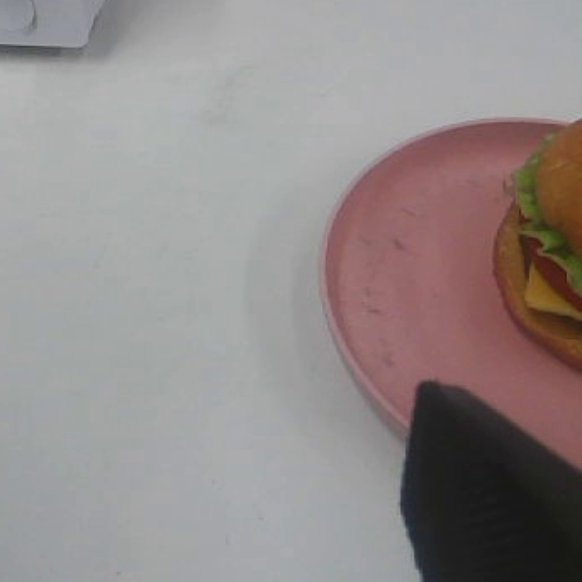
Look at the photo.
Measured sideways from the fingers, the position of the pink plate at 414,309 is 12 cm right.
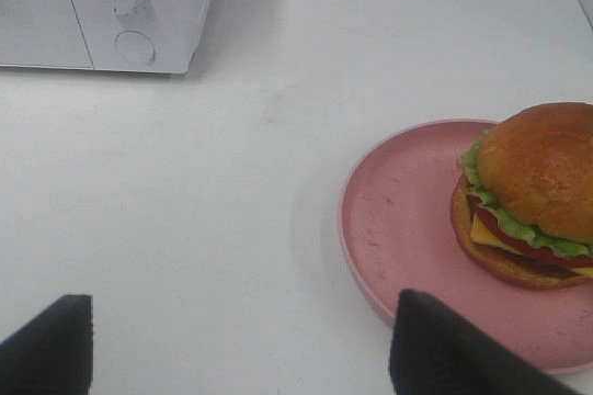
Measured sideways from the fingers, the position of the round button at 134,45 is 9 cm left.
